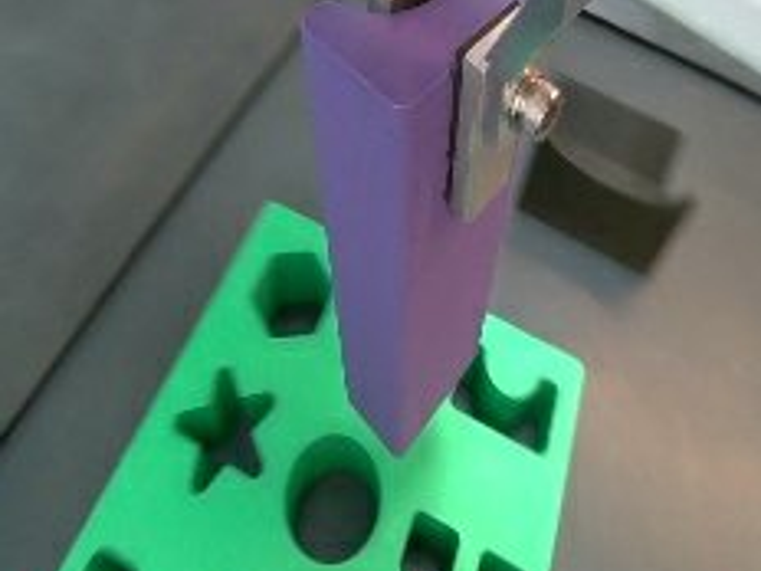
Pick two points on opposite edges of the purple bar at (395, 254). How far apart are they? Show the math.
True size ~ 14.9 cm
Opposite edges: (384, 440), (411, 11)
Size in pixels = sqrt((411 - 384)**2 + (440 - 11)**2) = 430 px
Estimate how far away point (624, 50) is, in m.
0.548
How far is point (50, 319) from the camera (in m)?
0.340
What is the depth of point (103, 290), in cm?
36.9
